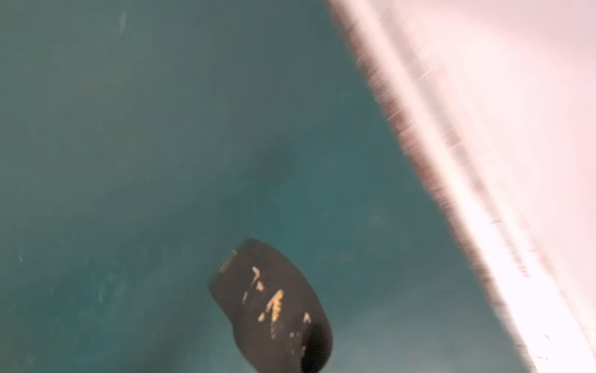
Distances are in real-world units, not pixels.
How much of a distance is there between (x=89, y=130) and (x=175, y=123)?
0.210 ft

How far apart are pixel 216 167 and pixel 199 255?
0.060 meters

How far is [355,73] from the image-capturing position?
26.5 centimetres

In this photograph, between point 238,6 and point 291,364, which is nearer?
point 291,364

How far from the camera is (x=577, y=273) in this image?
0.248 metres

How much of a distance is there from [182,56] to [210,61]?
0.022m

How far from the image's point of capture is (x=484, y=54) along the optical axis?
10.19 inches

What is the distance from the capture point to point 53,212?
25.1cm

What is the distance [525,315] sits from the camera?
0.788ft

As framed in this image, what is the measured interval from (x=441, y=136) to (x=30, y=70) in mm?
306

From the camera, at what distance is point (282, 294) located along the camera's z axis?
0.102 metres

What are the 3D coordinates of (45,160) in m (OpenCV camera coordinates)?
(-0.184, -0.018, 0.256)

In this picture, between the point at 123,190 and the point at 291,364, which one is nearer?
the point at 291,364

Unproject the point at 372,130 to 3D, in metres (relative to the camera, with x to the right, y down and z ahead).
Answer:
(0.053, -0.037, 0.260)

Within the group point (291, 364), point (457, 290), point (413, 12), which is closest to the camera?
point (291, 364)

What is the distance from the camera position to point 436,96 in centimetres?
26.2

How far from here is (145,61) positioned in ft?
0.868

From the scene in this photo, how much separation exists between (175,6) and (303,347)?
258mm

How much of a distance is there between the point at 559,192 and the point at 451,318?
109 millimetres

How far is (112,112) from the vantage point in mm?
260

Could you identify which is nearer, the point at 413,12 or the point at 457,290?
the point at 457,290

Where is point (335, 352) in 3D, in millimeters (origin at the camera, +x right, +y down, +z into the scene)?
(26, 107, 241)

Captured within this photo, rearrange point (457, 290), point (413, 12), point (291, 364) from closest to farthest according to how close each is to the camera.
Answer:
point (291, 364)
point (457, 290)
point (413, 12)
